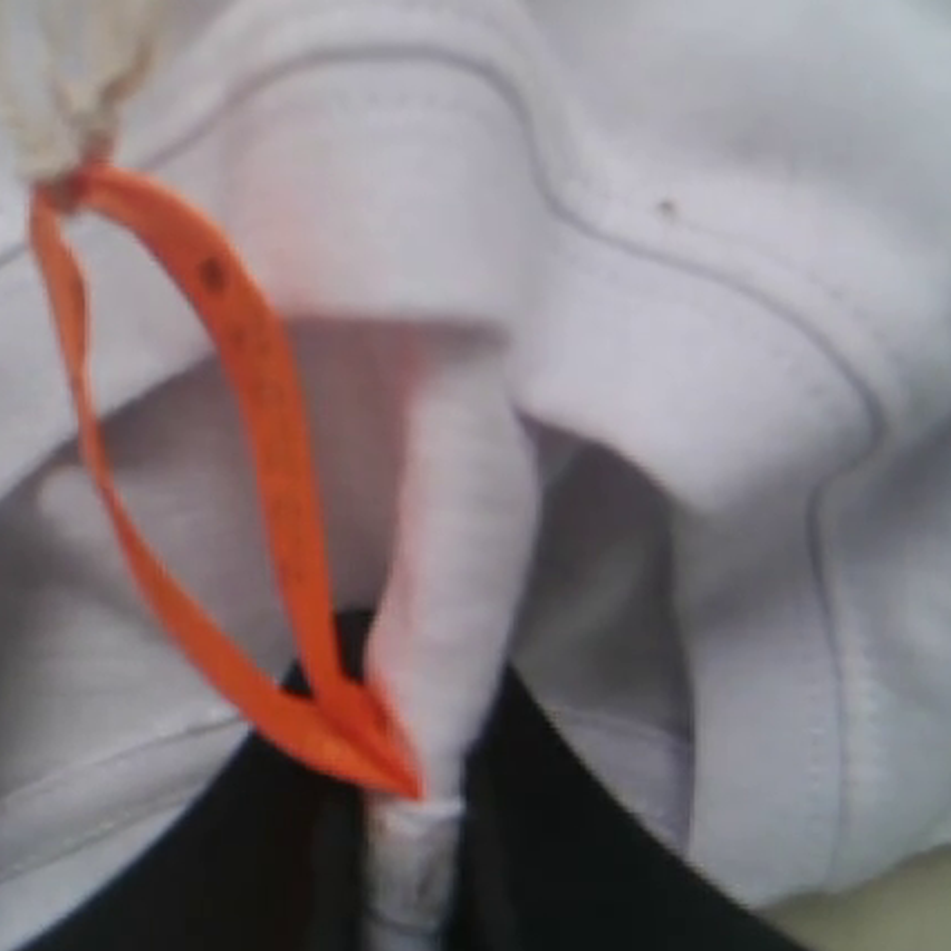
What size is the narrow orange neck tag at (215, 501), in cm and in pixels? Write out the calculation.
Real size ≈ 5.2 cm
Opposite edges: (117, 168), (290, 753)
Size in pixels = sqrt((290 - 117)^2 + (753 - 168)^2) = 610 px
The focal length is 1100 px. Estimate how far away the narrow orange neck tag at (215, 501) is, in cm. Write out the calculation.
Depth = focal length * real size / size in pixels = 1100 * 5.2 / 610 = 9.4 cm
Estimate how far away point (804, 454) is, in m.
0.107
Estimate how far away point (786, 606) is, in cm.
12.2
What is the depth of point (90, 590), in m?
0.115
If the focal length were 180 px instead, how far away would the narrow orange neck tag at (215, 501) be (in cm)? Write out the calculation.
Depth = focal length * real size / size in pixels = 180 * 5.2 / 610 = 1.5 cm
